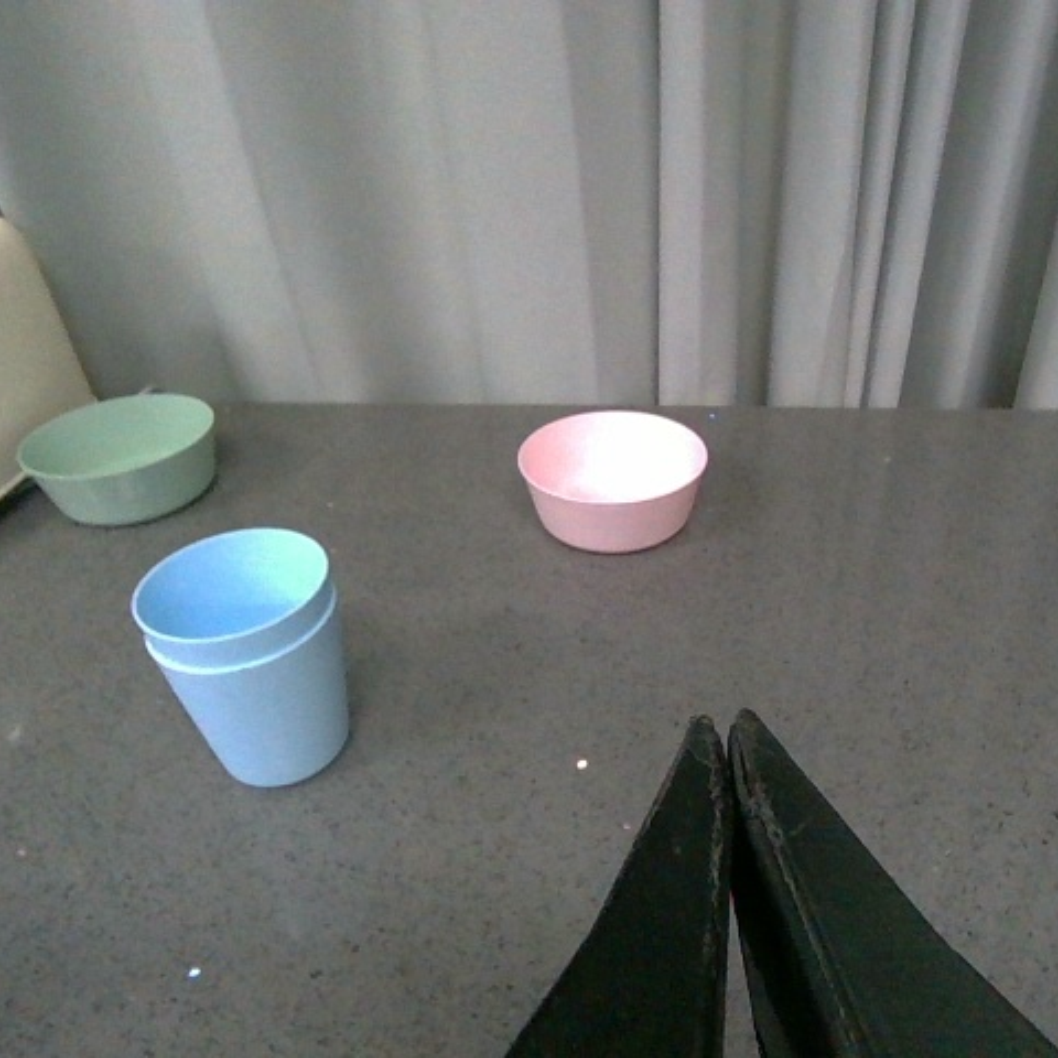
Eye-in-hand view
range to the cup at [236, 611] = 15.9 inches
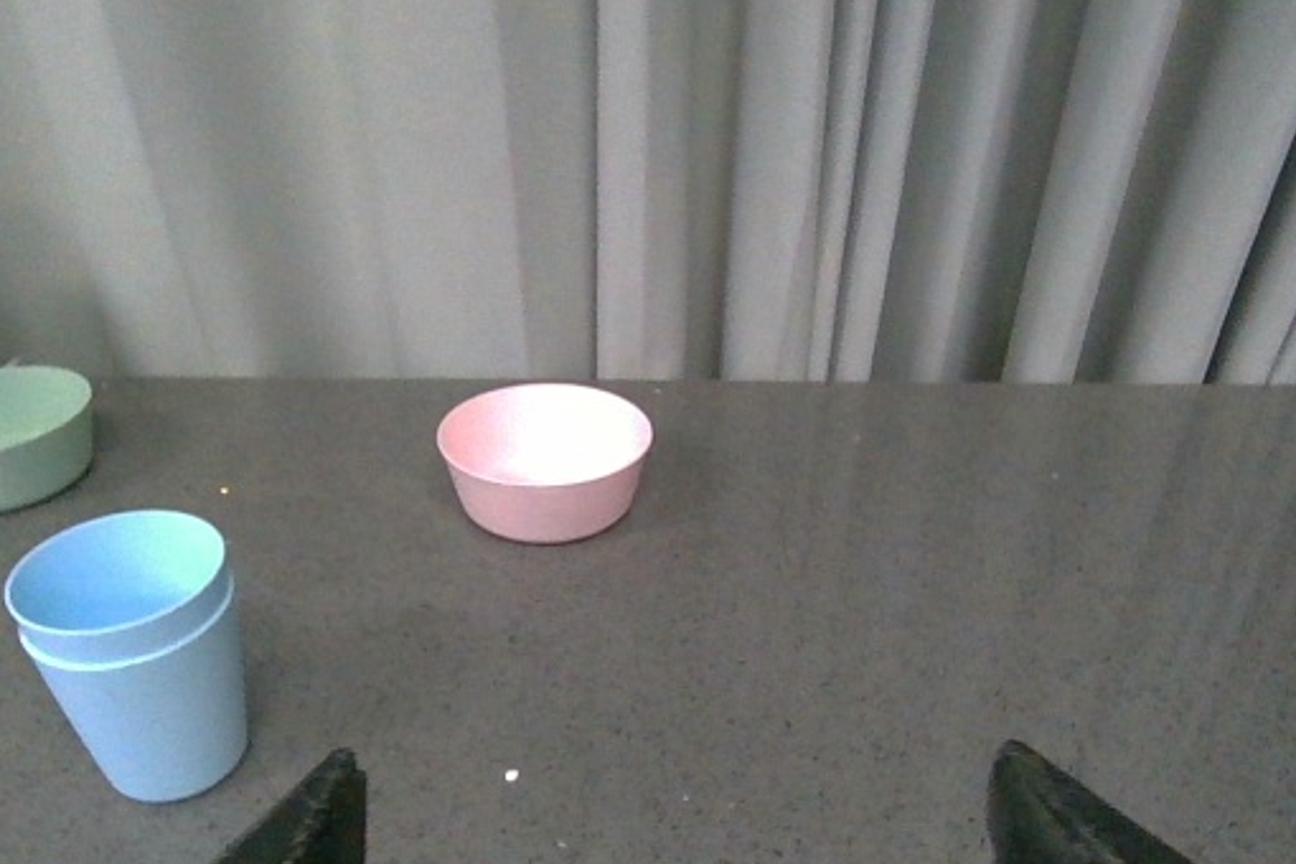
range to the cup at [141, 722] = 14.8 inches
